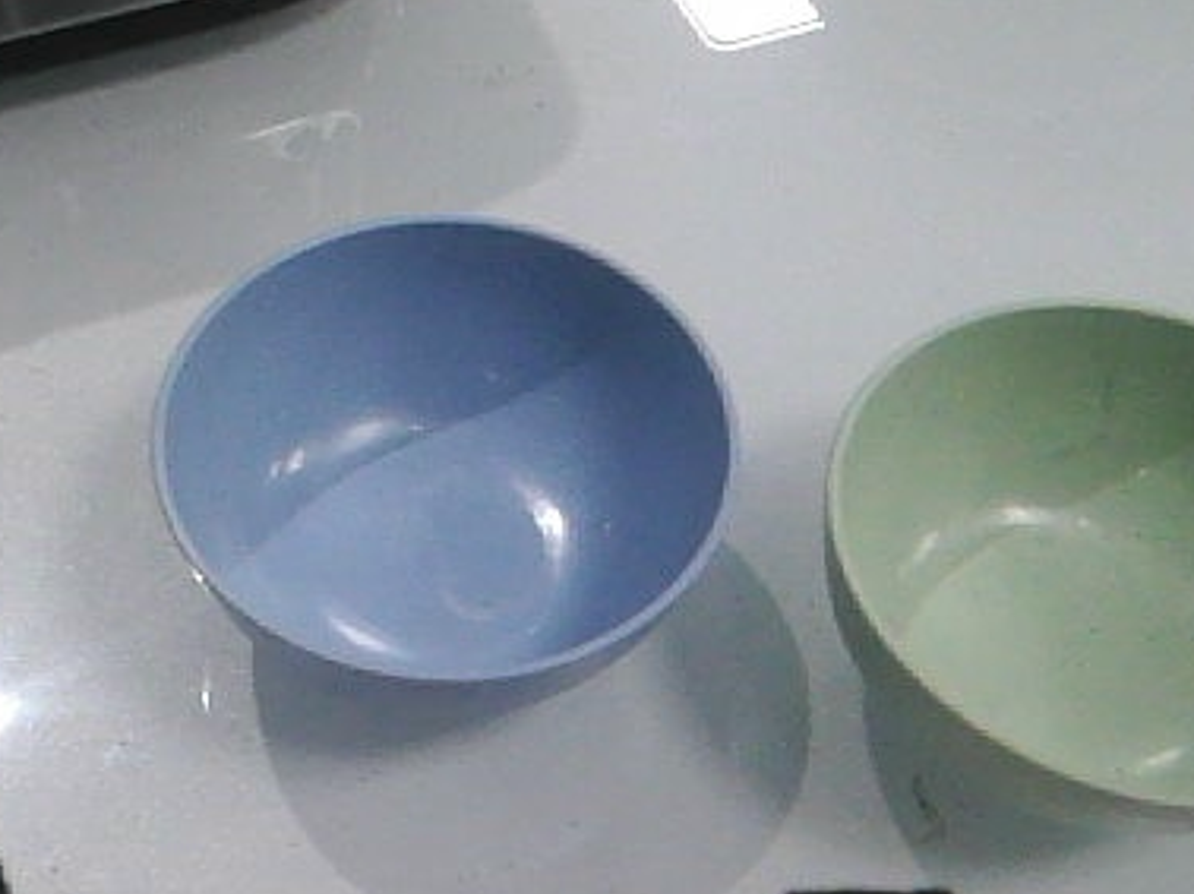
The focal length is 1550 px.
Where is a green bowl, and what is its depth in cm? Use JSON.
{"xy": [1119, 548], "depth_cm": 39.1}
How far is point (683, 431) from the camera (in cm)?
37.0
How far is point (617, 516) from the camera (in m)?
0.390
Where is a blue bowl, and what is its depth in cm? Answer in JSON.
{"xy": [446, 437], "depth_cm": 41.8}
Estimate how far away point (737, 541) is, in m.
0.406
